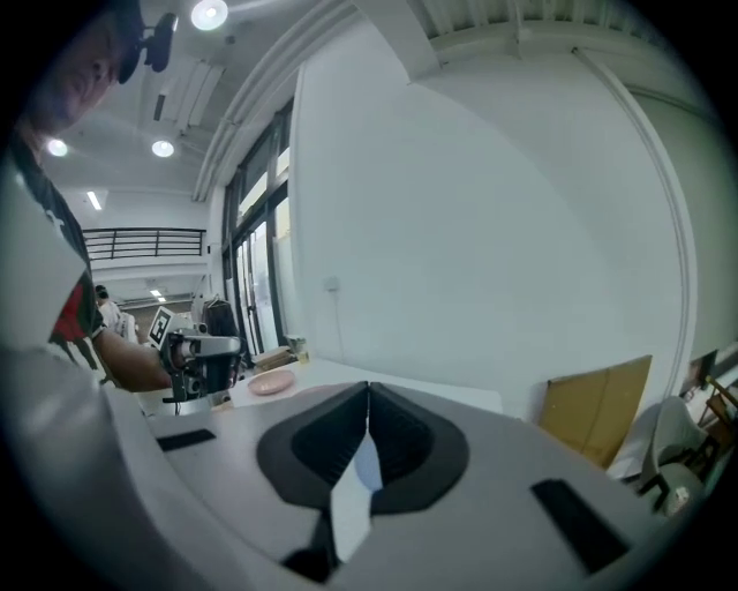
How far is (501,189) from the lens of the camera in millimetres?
533

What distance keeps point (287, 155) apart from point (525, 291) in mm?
2782

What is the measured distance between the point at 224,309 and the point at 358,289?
3.224 meters

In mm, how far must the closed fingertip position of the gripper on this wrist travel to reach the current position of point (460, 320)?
688

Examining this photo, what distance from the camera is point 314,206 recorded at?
109.6 cm

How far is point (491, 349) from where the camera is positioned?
0.609 m

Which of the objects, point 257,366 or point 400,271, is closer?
point 400,271

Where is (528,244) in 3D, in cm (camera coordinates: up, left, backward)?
(19.0, -59.6, -50.6)

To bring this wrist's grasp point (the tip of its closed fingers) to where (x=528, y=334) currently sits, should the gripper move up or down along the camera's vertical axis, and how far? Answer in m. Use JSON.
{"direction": "down", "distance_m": 0.099}

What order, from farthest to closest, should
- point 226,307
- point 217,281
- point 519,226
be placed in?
1. point 217,281
2. point 226,307
3. point 519,226

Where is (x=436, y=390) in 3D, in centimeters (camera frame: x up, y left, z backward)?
(-36.2, -25.2, -58.8)

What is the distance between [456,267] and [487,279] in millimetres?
134

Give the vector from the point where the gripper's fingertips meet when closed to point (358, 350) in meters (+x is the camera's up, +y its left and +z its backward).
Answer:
(-0.269, 0.062, -0.878)

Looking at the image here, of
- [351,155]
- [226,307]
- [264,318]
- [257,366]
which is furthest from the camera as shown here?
[226,307]

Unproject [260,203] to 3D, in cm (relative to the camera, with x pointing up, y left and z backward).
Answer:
(125.4, 151.0, -200.9)

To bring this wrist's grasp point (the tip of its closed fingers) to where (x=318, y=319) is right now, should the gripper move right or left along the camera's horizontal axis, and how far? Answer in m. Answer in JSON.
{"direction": "left", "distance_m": 0.338}

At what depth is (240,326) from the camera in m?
2.862

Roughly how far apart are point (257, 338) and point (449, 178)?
9.797 ft

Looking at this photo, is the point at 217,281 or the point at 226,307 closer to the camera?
the point at 226,307

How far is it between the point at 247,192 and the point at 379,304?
363.3 cm

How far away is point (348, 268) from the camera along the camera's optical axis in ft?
3.186

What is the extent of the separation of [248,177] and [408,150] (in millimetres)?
3675

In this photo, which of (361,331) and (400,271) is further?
(361,331)

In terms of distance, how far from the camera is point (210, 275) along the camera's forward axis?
10.574 ft

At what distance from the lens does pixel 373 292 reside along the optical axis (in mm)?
897

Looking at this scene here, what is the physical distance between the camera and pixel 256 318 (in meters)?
2.416

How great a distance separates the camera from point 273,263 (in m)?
2.000
